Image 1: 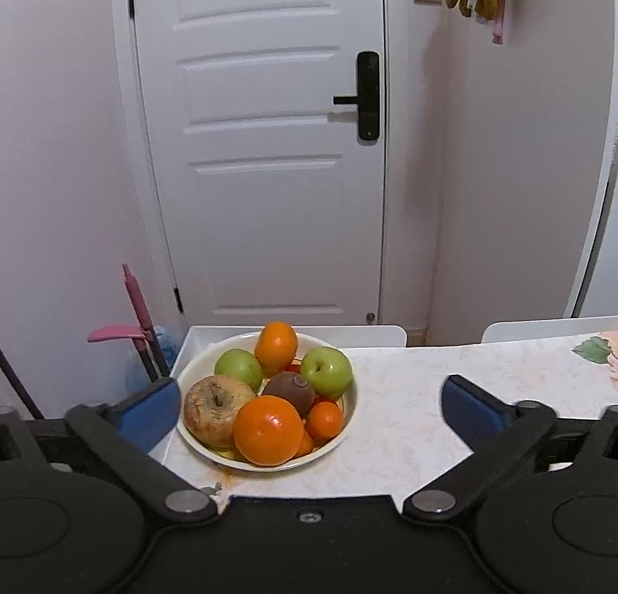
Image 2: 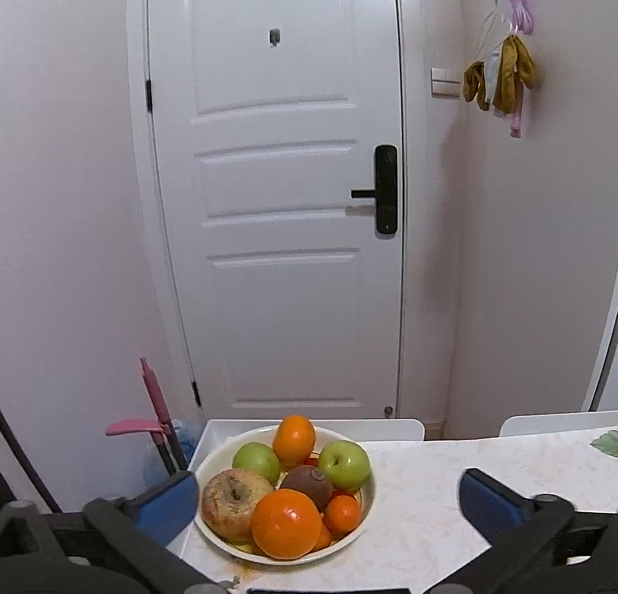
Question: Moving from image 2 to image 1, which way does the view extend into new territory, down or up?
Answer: down

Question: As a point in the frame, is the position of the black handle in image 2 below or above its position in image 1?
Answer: below

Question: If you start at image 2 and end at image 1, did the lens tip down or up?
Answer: down

